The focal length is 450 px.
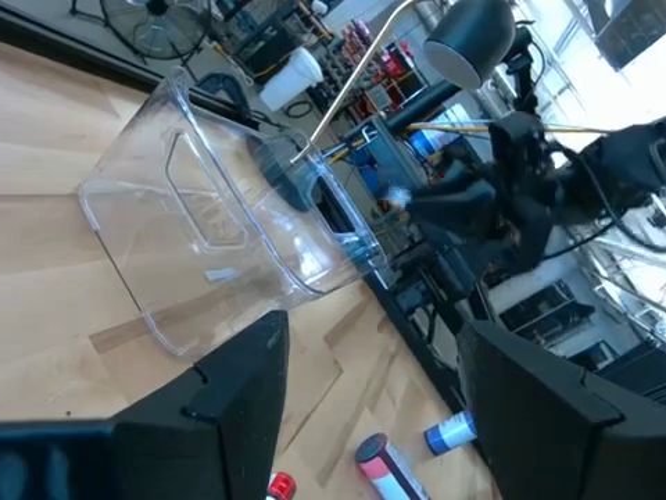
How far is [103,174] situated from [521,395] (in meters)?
0.267

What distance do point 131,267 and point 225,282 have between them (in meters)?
0.063

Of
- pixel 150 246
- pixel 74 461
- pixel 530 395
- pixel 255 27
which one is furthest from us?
pixel 255 27

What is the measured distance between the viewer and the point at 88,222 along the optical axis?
24.2cm

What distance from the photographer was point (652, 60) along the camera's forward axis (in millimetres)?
3182

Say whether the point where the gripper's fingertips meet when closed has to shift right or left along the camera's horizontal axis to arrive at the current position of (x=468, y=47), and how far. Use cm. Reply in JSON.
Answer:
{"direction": "right", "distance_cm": 16.2}

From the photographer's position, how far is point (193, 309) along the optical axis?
10.60 inches

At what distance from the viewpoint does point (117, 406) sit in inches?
7.82

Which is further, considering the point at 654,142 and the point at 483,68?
the point at 483,68

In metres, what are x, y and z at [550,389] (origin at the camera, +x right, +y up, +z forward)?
(0.035, -0.022, 0.071)

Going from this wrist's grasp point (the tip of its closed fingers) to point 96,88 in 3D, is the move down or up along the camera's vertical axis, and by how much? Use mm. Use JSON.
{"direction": "up", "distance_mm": 132}

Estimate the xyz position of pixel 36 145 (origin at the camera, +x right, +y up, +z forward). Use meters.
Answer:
(-0.161, 0.057, 0.244)

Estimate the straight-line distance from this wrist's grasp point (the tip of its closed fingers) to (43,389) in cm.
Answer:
14.7

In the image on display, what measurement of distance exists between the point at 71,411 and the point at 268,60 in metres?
3.455

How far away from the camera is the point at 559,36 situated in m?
3.569

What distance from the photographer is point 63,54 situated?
31.0 cm

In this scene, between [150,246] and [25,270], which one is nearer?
[25,270]

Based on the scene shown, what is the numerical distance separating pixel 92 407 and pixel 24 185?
0.117 meters

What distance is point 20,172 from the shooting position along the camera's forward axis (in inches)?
8.86

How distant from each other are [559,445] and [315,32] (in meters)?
3.646

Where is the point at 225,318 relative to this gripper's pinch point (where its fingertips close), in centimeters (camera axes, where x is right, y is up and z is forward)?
(-8.0, -2.4, 17.8)

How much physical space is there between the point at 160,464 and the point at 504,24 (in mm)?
670

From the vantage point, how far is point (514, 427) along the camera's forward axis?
3.19 inches

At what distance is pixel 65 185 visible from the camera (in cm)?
24.4

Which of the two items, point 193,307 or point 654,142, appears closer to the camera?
point 193,307

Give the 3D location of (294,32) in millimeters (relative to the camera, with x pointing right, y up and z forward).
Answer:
(-279, 1580, 3272)

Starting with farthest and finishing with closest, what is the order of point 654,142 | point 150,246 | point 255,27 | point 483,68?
point 255,27, point 483,68, point 654,142, point 150,246
